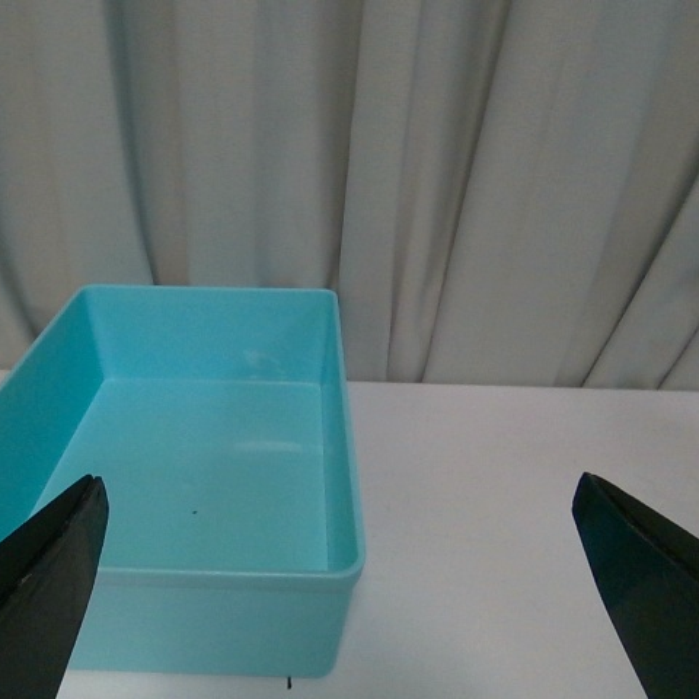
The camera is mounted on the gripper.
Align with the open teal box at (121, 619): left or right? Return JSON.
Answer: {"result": "left"}
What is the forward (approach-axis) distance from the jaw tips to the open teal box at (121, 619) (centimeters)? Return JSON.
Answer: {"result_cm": 11}
